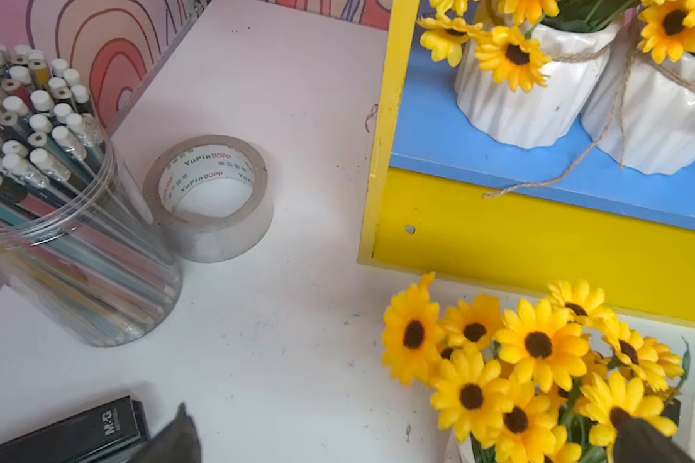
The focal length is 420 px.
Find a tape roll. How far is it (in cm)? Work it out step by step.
Location: (205, 238)
Edges: (184, 141), (240, 254)
Size in the image = √((240 − 184)² + (254 − 141)²) = 126 px
Actual size ≈ 10.7 cm
Distance = focal length × actual size ÷ size in the image = 420 × 10.7 ÷ 126 = 35.7 cm
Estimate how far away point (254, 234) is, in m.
0.364
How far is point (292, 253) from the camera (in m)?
0.378
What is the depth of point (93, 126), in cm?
21.8
